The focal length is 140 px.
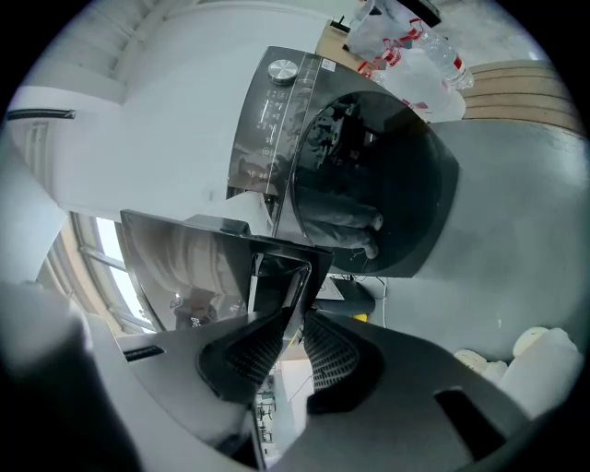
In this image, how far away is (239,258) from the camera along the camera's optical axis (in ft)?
0.329

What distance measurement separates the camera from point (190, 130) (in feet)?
2.383

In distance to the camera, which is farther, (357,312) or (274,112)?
(357,312)

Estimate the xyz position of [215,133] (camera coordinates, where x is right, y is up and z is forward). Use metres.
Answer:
(-0.581, 0.752, 0.783)

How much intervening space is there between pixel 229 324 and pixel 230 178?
302 mm

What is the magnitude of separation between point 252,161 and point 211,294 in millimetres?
269

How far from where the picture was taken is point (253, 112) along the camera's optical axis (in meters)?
0.225

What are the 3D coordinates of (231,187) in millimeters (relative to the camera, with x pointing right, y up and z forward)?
(-147, 115, 294)

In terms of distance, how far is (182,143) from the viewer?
29.51 inches

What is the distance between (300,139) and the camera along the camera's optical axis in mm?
251

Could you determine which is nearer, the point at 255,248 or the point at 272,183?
the point at 255,248

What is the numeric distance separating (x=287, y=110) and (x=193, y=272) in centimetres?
32.8

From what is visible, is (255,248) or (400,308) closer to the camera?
(255,248)

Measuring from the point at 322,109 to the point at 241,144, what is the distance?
0.189 m

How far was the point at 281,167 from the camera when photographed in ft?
0.920

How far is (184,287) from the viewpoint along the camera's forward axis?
4.17 inches

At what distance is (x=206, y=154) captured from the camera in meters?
0.832
